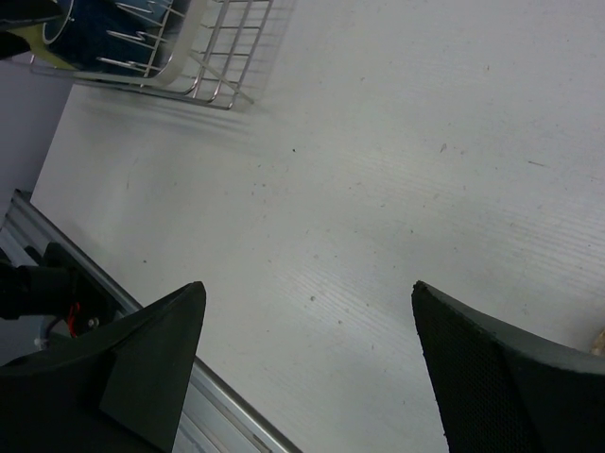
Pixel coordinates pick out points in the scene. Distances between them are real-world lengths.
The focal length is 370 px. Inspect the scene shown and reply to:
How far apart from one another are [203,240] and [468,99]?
0.931ft

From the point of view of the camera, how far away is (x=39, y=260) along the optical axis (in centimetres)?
54.3

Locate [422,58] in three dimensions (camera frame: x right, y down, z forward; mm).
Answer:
(91, -141, 299)

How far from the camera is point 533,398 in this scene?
67 millimetres

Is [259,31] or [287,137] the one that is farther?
[259,31]

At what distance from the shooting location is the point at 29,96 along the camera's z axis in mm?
619

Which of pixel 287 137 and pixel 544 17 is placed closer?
pixel 544 17

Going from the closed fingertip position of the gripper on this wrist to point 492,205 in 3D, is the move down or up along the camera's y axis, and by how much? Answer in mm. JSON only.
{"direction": "up", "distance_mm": 37}

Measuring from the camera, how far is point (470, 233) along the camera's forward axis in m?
0.261

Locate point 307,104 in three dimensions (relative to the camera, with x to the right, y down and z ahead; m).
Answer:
(-0.002, -0.122, 0.353)

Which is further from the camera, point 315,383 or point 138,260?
point 138,260

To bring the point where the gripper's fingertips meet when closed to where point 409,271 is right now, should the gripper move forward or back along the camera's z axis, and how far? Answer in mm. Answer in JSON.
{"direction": "forward", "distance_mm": 130}

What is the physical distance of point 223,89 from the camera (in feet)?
1.373

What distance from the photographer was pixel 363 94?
32.3 centimetres

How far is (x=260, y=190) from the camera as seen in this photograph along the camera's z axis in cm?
36.8

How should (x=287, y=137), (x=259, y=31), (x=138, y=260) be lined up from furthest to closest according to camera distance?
(x=138, y=260), (x=259, y=31), (x=287, y=137)

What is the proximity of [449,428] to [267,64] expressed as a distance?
14.73 inches

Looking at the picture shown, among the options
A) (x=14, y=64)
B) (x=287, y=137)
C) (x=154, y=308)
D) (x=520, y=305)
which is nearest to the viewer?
(x=154, y=308)

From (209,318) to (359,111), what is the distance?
0.247 meters

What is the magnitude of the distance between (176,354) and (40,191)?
26.28 inches

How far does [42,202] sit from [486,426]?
72.8cm

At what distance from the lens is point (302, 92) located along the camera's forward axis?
35.8 cm

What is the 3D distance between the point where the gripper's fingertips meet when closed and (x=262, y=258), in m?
0.209

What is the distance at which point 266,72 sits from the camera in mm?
387

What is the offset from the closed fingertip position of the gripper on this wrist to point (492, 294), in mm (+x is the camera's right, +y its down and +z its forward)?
(124, 24, 99)

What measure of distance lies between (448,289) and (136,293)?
35.9 centimetres

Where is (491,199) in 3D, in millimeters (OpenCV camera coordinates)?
(126, -23, 257)
